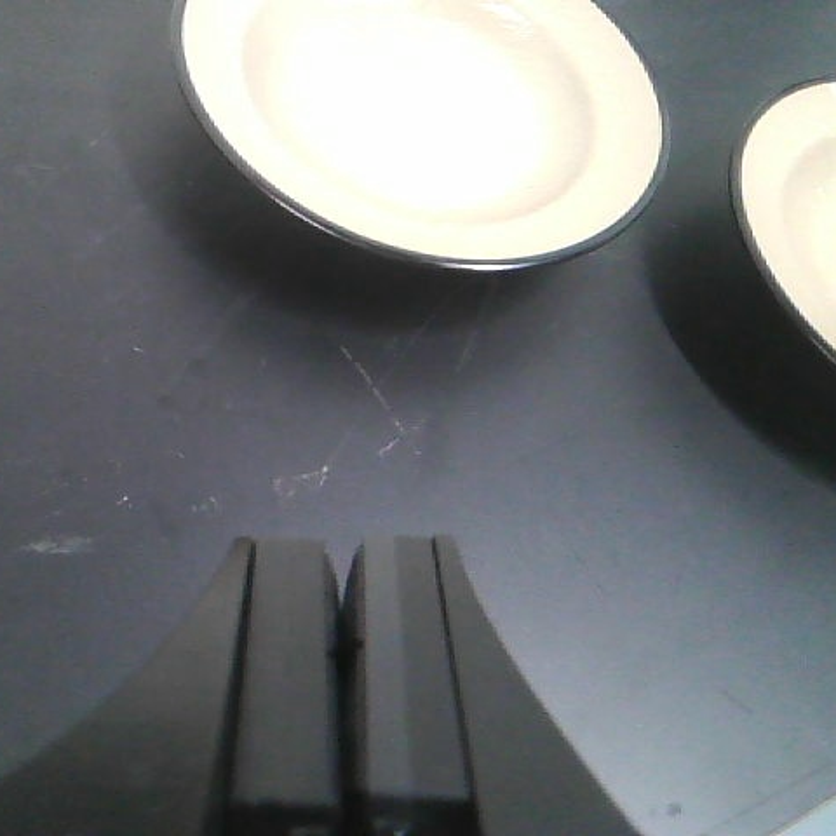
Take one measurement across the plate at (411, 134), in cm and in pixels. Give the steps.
True span ≈ 20.3 cm
Edges: (209, 134), (664, 134)
Apparent span = 664 − 209 = 455 px
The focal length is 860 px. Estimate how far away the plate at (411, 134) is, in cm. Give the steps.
Depth = focal length × true span / apparent span = 860 × 20.3 / 455 = 38.4 cm
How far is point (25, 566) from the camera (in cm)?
28.9
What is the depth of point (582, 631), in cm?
31.7
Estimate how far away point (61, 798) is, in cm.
6.4
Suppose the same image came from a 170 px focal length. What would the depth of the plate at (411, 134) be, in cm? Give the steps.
Depth = focal length × true span / apparent span = 170 × 20.3 / 455 = 7.6 cm
